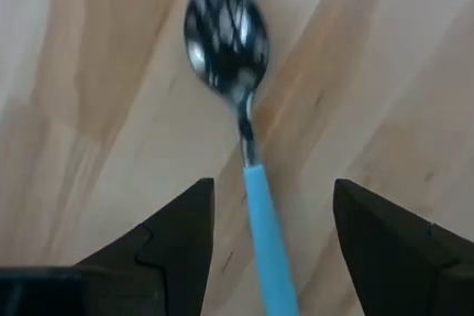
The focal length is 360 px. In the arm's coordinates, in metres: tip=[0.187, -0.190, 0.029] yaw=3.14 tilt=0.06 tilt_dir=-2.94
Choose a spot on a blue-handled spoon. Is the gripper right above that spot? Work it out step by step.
Blue-handled spoon: at (243, 128)
Spot straight below the gripper: (262, 146)
Gap right in the image ≈ -0.008 m
Gap up in the image ≈ 0.011 m
Image right, in the arm's axes = (cos(yaw), sin(yaw)) = (cos(3.14), sin(3.14)) = (-1.000, 0.002)
Image up, in the arm's axes = (-sin(yaw), cos(yaw)) = (-0.002, -1.000)
Move = gap right × image right + gap up × image up = -0.008 × (-1.000, 0.002) + 0.011 × (-0.002, -1.000) = (0.008, -0.011) m
Goal = tip + move = (0.187, -0.190) + (0.008, -0.011) = (0.195, -0.201) m
Length of the move = √(0.008² + (-0.011)²) = 0.014 m
Lined up (within 0.02 m)? 0.014 < 0.02, so yes
